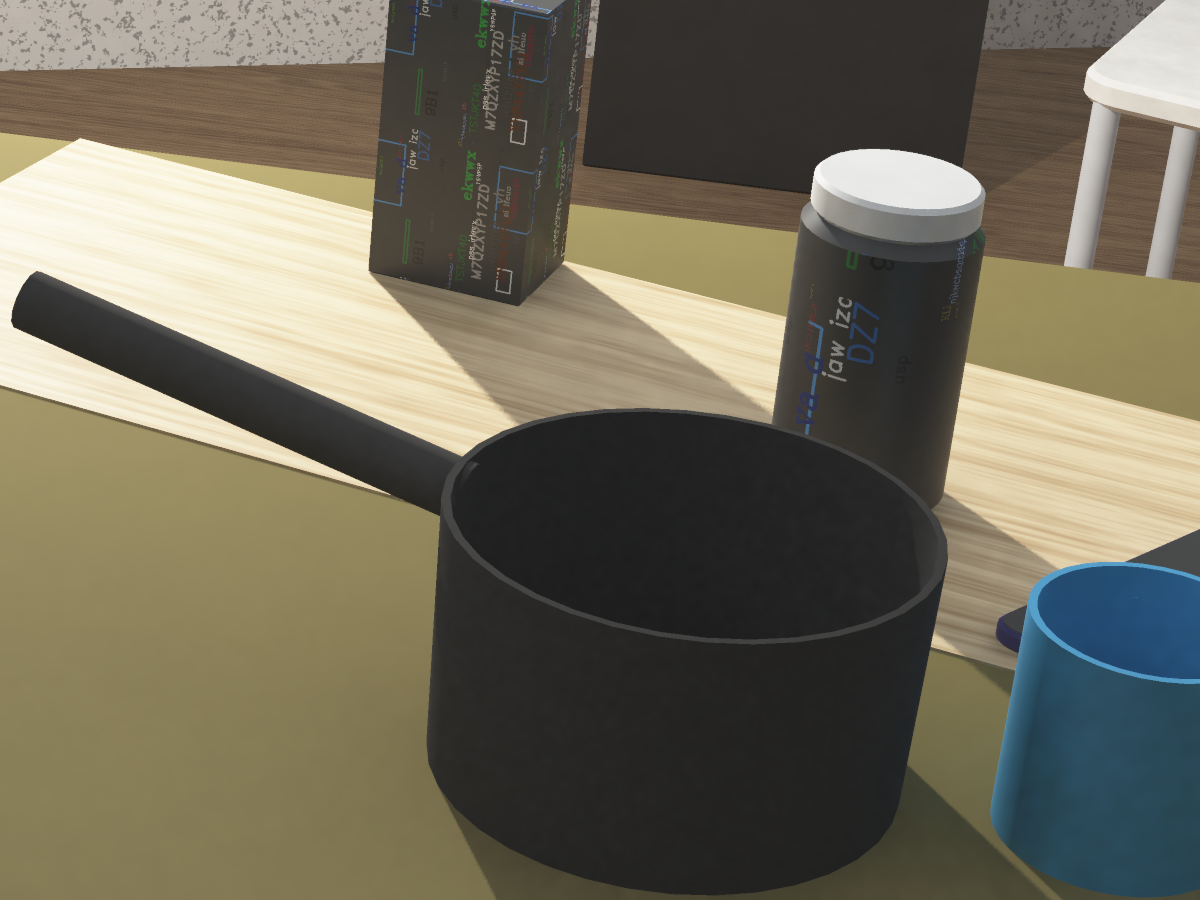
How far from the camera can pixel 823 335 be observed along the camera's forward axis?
1.265m

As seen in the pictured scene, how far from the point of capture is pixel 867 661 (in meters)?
1.029

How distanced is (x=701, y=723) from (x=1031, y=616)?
0.126 m

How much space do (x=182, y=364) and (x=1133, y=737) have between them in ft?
1.134

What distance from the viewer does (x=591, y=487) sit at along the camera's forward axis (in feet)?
3.796

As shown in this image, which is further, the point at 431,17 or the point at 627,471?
the point at 431,17

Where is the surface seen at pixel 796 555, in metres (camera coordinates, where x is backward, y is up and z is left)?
(-1.161, -0.038, -0.071)

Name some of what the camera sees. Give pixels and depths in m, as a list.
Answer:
- pot [641, 547]: 1.173 m
- jar [883, 310]: 1.251 m

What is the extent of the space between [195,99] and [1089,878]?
315.2cm

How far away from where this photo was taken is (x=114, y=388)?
4.401 ft

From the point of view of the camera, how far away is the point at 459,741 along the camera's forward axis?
3.502ft

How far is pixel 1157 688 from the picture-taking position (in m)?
1.038

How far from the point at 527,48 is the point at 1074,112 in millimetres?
3082

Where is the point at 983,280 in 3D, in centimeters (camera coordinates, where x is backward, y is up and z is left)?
(-155.2, 8.1, -18.4)

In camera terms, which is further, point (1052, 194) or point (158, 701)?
point (1052, 194)

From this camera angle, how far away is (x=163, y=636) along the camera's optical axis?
3.813 feet

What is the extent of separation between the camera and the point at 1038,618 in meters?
1.068
